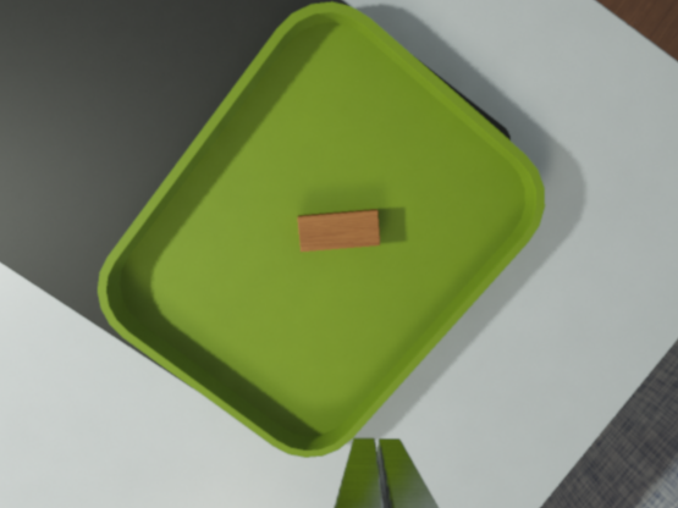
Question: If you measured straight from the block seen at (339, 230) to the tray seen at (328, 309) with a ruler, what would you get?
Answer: The tray seen at (328, 309) lies at a distance from the block seen at (339, 230) of about 6.7 cm.

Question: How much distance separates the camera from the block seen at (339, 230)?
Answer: The camera's distance to the block seen at (339, 230) comes out to 30.9 cm.

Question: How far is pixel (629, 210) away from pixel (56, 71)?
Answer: Straight-line distance, pixel (629, 210) to pixel (56, 71): 43.8 cm.

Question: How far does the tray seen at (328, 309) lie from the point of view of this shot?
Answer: Looking through the camera, the tray seen at (328, 309) is about 33.5 cm away.

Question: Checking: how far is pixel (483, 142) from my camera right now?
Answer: The camera is separated from pixel (483, 142) by 30.9 cm.

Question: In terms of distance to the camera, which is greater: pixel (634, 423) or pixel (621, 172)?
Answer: Of pixel (634, 423) and pixel (621, 172), the one with the larger depth is pixel (634, 423).

